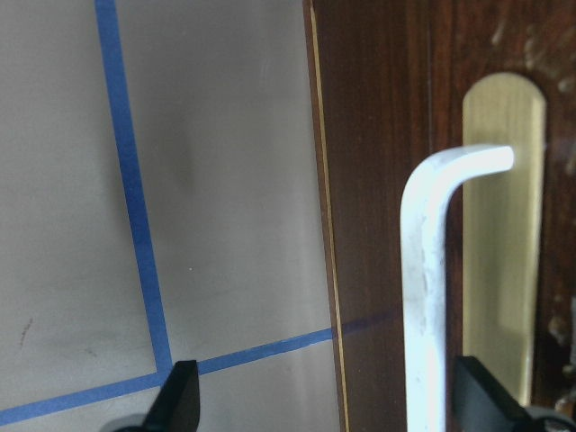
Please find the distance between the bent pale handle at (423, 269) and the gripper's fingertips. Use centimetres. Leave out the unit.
6.1
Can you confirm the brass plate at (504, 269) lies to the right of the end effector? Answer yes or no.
yes
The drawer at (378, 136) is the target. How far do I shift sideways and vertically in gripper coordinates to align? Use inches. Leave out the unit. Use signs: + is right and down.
(1.1, -3.6)
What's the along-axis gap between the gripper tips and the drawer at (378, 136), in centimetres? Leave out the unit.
4.9
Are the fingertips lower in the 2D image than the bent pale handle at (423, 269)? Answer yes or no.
yes
